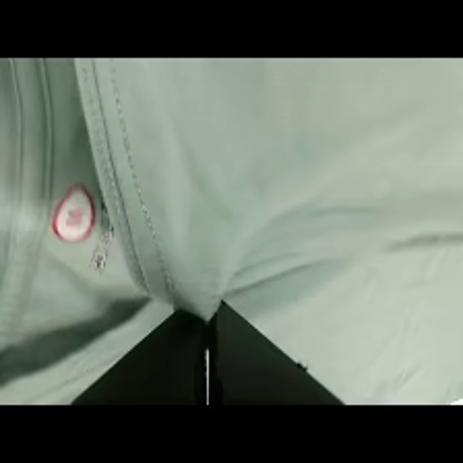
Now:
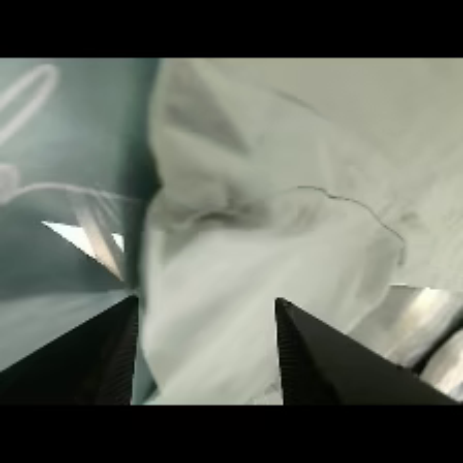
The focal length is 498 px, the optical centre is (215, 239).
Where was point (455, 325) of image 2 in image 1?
out of view
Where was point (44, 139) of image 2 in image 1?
out of view
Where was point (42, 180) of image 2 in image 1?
out of view
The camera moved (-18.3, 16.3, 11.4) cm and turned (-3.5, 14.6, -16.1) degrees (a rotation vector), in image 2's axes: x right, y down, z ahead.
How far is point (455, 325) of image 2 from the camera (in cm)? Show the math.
In image 1: out of view, so can't triangulate
Estimated depth ≈ 74.2 cm
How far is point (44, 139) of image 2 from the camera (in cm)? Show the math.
In image 1: out of view, so can't triangulate
Estimated depth ≈ 12.0 cm
